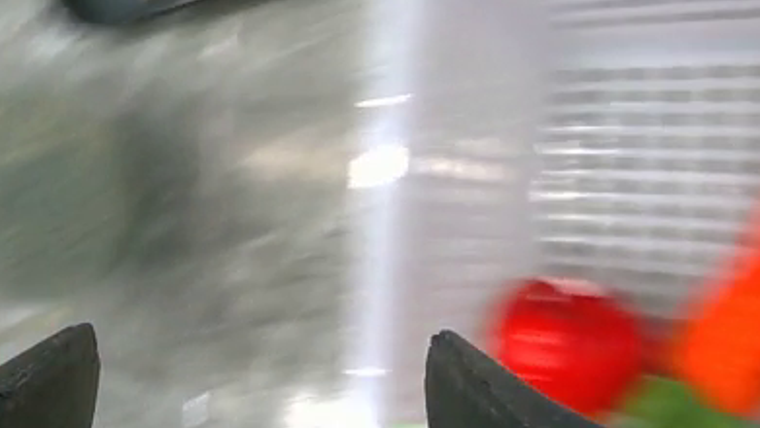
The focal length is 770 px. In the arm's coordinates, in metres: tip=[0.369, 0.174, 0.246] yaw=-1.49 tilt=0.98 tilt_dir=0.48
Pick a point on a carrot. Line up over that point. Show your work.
Carrot: at (737, 349)
Going straight down, the gripper lands at: (510, 295)
Error right in the picture ≈ 0.081 m
Error up in the picture ≈ -0.018 m
Picture right, in the arm's axes = (cos(yaw), sin(yaw)) = (cos(-1.49), sin(-1.49)) = (0.081, -0.997)
Picture up, in the arm's axes = (-sin(yaw), cos(yaw)) = (0.997, 0.081)
Move = error right × picture right + error up × picture up = 0.081 × (0.081, -0.997) + (-0.018) × (0.997, 0.081) = (-0.011, -0.082) m
Goal = tip + move = (0.369, 0.174) + (-0.011, -0.082) = (0.358, 0.092) m
Length of the move = √((-0.011)² + (-0.082)²) = 0.083 m
Lined up before moving (within 0.02 m)? 0.083 ≥ 0.02, so no
